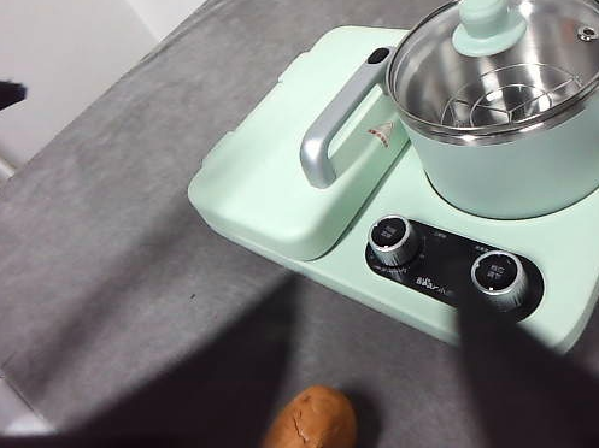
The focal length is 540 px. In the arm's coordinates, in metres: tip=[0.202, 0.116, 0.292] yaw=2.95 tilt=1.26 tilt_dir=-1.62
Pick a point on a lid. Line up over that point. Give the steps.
Lid: at (504, 62)
Spot straight below the gripper: below the image
Offset right in the image ~ 0.047 m
Offset up in the image ~ 0.239 m
Image right, in the arm's axes = (cos(yaw), sin(yaw)) = (cos(2.95), sin(2.95)) = (-0.982, 0.190)
Image up, in the arm's axes = (-sin(yaw), cos(yaw)) = (-0.190, -0.982)
Move = offset right * image right + offset up * image up = 0.047 * (-0.982, 0.190) + 0.239 * (-0.190, -0.982) = (-0.092, -0.226) m
Target = tip + move = (0.202, 0.116) + (-0.092, -0.226) = (0.110, -0.110) m
Length of the move = sqrt((-0.092)**2 + (-0.226)**2) = 0.244 m
Lined up before moving (within 0.02 m)? 0.244 >= 0.02, so no
